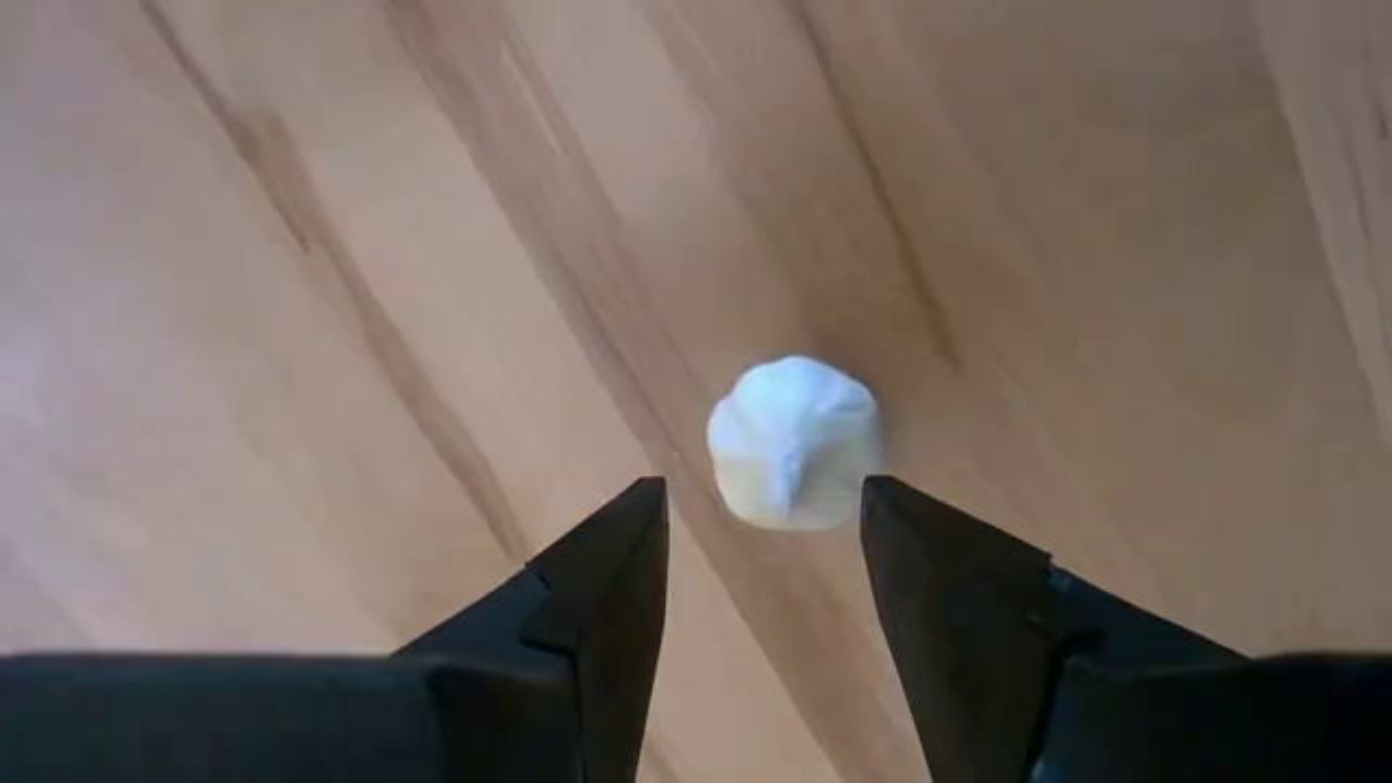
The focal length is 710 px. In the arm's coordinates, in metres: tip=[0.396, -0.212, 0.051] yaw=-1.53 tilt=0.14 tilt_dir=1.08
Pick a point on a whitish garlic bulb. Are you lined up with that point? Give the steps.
Whitish garlic bulb: at (794, 423)
Where the gripper would land: (770, 477)
Offset right in the image: about 0.003 m
Offset up in the image: about 0.009 m
Image right, in the arm's axes = (cos(yaw), sin(yaw)) = (cos(-1.53), sin(-1.53)) = (0.041, -0.999)
Image up, in the arm's axes = (-sin(yaw), cos(yaw)) = (0.999, 0.041)
Move = offset right * image right + offset up * image up = 0.003 * (0.041, -0.999) + 0.009 * (0.999, 0.041) = (0.009, -0.003) m
New position = tip + move = (0.396, -0.212) + (0.009, -0.003) = (0.405, -0.215) m
Distance to move = sqrt(0.009^2 + (-0.003)^2) = 0.009 m
Lined up (within 0.02 m)? 0.009 < 0.02, so yes
